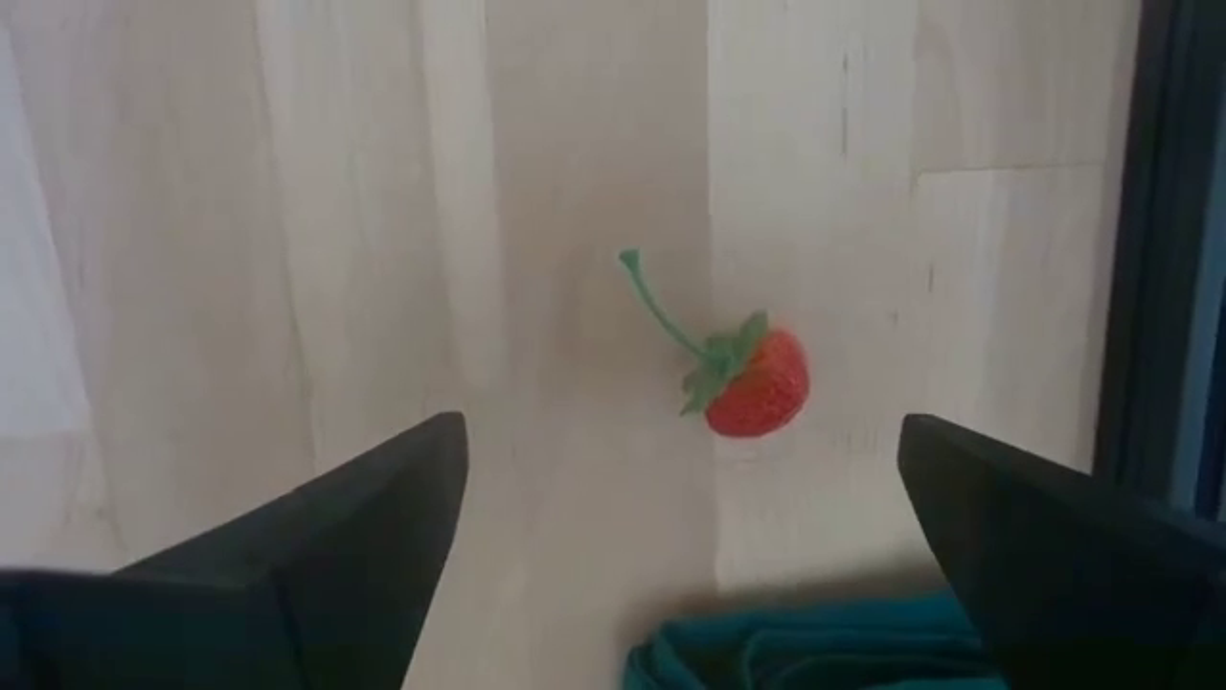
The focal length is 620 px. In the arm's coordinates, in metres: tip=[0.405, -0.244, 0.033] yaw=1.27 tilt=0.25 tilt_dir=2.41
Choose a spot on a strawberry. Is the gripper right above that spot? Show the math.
Strawberry: at (757, 384)
Spot straight below the gripper: (636, 398)
Offset right in the picture ≈ 0.024 m
Offset up in the picture ≈ 0.006 m
Picture right, in the arm's axes = (cos(yaw), sin(yaw)) = (cos(1.27), sin(1.27)) = (0.296, 0.955)
Picture up, in the arm's axes = (-sin(yaw), cos(yaw)) = (-0.955, 0.296)
Move = offset right * picture right + offset up * picture up = 0.024 * (0.296, 0.955) + 0.006 * (-0.955, 0.296) = (0.001, 0.025) m
Target = tip + move = (0.405, -0.244) + (0.001, 0.025) = (0.406, -0.219) m
Distance to move = sqrt(0.001^2 + 0.025^2) = 0.025 m
Lined up (within 0.02 m)? 0.025 >= 0.02, so no
